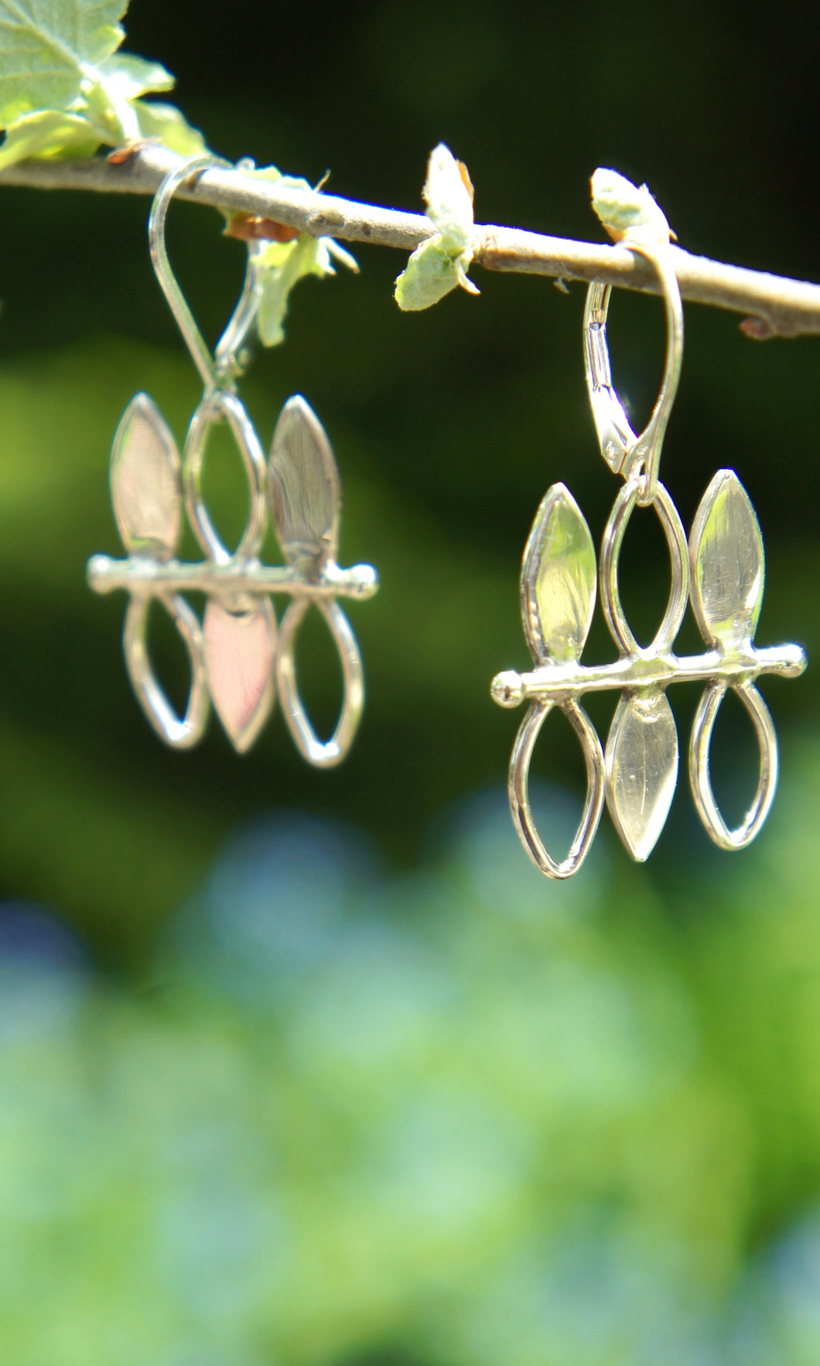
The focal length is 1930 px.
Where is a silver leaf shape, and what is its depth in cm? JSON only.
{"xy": [558, 580], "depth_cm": 13.4}
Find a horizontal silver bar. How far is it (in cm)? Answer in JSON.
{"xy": [645, 672], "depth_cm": 13.8}
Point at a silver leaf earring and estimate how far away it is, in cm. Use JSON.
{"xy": [638, 669], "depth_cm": 13.8}
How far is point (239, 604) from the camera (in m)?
0.172
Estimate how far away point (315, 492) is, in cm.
16.0
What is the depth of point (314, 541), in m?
0.162
